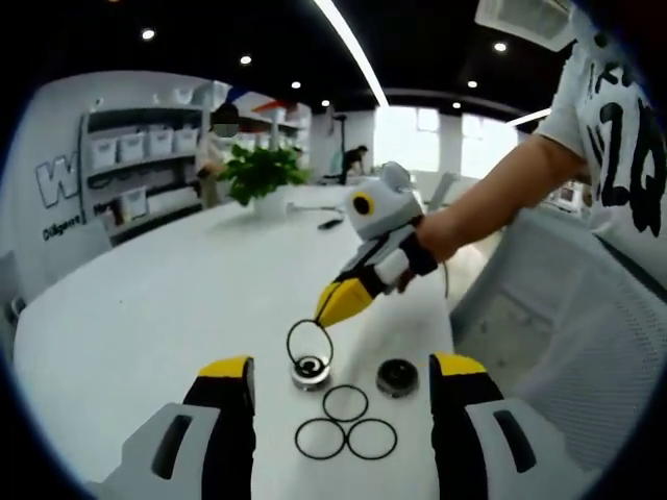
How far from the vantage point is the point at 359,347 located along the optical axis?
0.814ft

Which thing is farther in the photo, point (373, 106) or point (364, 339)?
point (373, 106)

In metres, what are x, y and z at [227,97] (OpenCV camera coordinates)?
(-1.660, -2.387, 2.391)

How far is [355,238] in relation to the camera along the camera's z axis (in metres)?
0.602

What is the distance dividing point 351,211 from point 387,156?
193.11 inches

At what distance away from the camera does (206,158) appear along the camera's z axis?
4.125ft

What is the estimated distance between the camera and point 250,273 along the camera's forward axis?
16.50 inches

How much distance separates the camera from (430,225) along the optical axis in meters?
0.245

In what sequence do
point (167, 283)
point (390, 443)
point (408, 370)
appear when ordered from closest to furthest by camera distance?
1. point (390, 443)
2. point (408, 370)
3. point (167, 283)

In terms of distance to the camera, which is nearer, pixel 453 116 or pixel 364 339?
pixel 364 339

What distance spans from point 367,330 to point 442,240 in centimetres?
14.8

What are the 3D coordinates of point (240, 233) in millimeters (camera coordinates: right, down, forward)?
(-318, -73, 668)

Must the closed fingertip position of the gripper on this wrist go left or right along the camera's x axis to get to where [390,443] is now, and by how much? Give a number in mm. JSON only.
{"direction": "right", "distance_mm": 41}

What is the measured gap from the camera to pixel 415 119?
4083mm

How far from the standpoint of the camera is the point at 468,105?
352.8 centimetres

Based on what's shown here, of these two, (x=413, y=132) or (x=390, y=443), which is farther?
(x=413, y=132)

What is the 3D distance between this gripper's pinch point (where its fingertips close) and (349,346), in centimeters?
14.3

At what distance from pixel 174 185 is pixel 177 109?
3.157 ft

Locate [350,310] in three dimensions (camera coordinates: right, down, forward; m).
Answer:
(0.010, 0.046, 0.183)

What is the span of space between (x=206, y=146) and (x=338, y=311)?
5.430ft

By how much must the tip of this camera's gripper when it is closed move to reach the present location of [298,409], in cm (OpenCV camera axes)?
(-4.1, 8.5, 5.4)

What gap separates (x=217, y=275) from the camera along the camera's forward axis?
41.1 cm

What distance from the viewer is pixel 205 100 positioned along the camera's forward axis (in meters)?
1.699

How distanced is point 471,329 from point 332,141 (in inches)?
194.49

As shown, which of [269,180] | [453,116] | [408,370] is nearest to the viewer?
[408,370]

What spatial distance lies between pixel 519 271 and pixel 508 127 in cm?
561.2

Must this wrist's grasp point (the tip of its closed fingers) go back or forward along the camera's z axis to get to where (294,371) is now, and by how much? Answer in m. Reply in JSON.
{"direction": "forward", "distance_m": 0.078}
